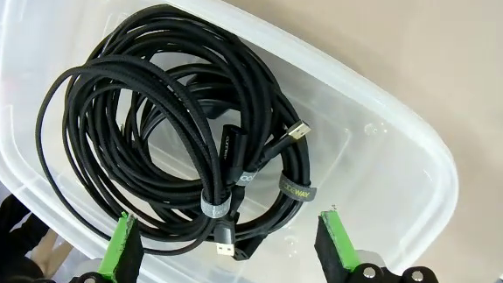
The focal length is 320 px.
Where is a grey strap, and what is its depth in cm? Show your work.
Location: (303, 194)
Endpoints: (279, 183), (314, 197)
Size in the image = sqrt((314 - 279)**2 + (197 - 183)**2) = 38 px
Actual size ~ 2.8 cm
Depth = focal length * actual size / size in the image = 320 * 2.8 / 38 = 23.6 cm
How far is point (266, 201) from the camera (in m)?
0.30
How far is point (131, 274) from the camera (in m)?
0.12
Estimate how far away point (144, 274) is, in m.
0.24
